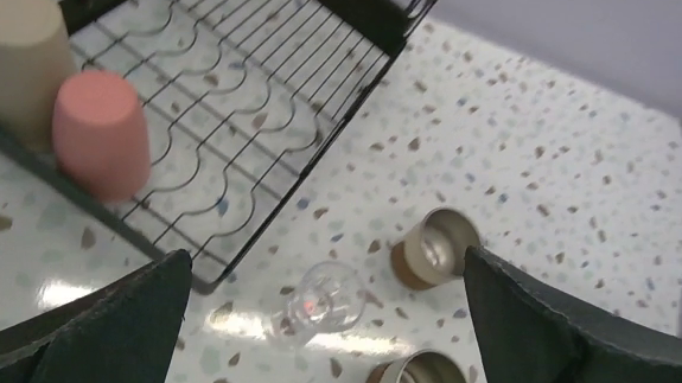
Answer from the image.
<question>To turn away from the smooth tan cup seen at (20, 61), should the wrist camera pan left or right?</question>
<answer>Right.</answer>
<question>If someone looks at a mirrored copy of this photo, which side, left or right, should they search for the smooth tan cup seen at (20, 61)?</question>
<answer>Right.</answer>
